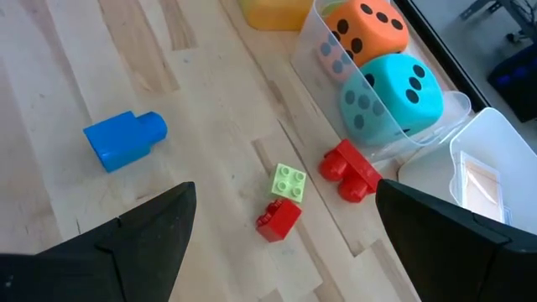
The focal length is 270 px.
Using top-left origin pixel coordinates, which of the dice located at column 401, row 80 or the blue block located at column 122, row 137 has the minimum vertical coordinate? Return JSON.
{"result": "the dice"}
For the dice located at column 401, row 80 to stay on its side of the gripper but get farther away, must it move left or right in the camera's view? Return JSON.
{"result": "right"}
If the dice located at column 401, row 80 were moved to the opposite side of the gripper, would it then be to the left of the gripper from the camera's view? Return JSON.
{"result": "yes"}
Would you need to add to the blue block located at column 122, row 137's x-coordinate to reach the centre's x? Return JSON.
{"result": "yes"}
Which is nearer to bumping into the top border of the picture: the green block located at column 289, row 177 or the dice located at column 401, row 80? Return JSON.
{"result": "the dice"}
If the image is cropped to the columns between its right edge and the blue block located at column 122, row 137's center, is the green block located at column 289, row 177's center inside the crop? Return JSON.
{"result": "yes"}
